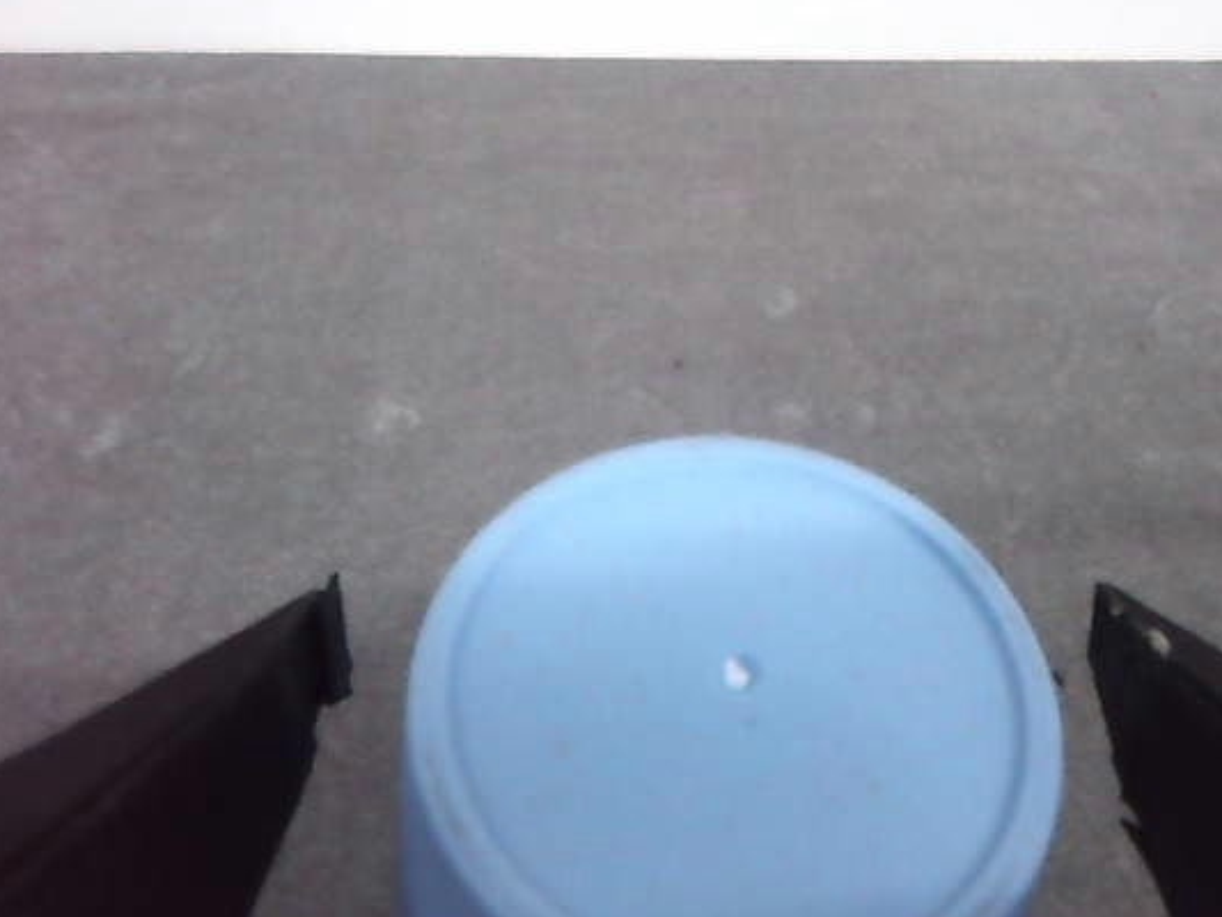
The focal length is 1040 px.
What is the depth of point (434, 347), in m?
0.284
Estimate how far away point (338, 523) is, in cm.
23.7
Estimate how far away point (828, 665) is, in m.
0.093
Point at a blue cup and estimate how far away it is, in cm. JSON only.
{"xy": [725, 688], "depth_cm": 9.0}
